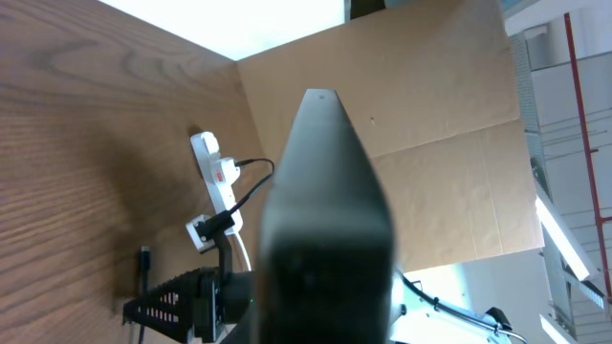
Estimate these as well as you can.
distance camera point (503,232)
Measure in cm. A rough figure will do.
96 cm.
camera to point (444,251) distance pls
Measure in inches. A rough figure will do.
Its depth is about 39 in.
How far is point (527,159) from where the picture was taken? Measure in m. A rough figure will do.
Approximately 0.91 m.
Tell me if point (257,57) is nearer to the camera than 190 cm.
Yes.
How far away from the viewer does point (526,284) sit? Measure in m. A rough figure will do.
Roughly 3.40 m from the viewpoint.
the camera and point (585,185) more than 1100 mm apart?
Yes.
